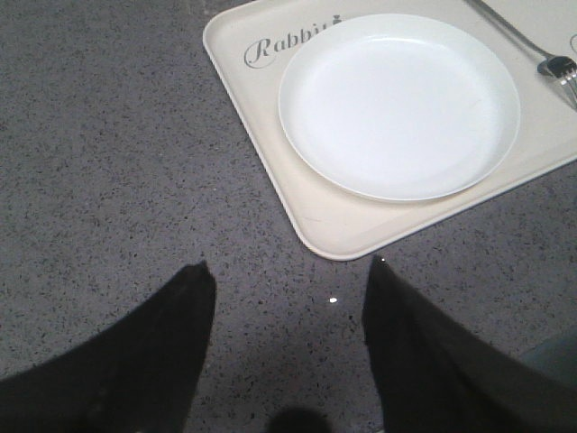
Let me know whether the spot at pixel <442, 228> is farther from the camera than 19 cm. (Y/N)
Y.
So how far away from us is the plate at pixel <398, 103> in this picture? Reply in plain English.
About 36.4 cm.
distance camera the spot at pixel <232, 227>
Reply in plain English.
Close to 32.1 cm.
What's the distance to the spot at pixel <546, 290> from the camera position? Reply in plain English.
I'd say 28.7 cm.
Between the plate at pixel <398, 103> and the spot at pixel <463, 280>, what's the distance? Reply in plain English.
approx 15.1 cm
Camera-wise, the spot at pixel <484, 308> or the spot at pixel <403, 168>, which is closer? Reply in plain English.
the spot at pixel <484, 308>
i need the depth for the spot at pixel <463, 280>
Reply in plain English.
Roughly 29.3 cm from the viewpoint.
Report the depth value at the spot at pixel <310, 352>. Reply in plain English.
Estimated at 27.7 cm.
